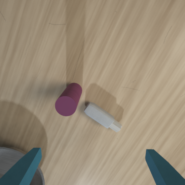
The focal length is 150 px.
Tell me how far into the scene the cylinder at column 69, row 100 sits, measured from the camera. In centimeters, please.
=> Approx. 14.9 centimeters
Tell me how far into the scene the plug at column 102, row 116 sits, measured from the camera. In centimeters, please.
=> Approx. 20.2 centimeters
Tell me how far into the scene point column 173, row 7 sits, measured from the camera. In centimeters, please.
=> Approx. 17.4 centimeters
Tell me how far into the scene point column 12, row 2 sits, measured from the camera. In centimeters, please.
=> Approx. 17.8 centimeters
